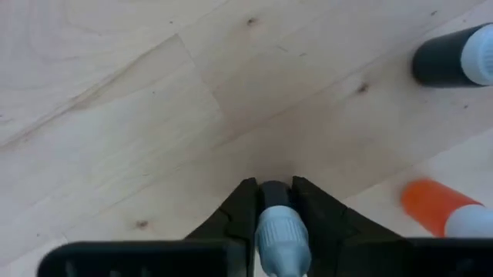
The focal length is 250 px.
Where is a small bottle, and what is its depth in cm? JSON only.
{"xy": [452, 60], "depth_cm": 7.8}
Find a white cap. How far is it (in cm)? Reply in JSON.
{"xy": [476, 58], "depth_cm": 7.2}
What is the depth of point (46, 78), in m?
0.10
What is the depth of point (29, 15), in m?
0.09
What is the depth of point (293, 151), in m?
0.10
